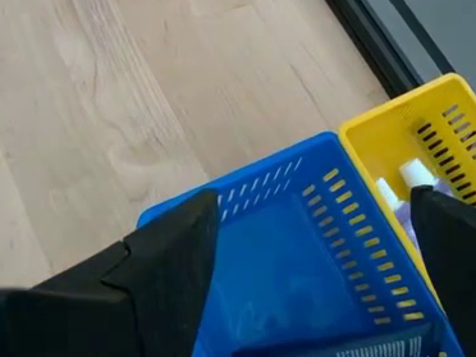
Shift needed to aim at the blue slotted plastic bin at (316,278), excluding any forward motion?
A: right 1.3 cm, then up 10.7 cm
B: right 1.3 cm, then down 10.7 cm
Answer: B
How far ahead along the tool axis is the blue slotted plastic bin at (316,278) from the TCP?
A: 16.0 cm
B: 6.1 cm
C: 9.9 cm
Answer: C
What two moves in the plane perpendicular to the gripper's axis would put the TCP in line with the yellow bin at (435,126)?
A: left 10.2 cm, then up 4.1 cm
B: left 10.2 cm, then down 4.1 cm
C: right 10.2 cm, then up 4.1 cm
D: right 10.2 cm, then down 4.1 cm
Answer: D
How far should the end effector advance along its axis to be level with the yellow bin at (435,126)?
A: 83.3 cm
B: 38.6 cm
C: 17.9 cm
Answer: C
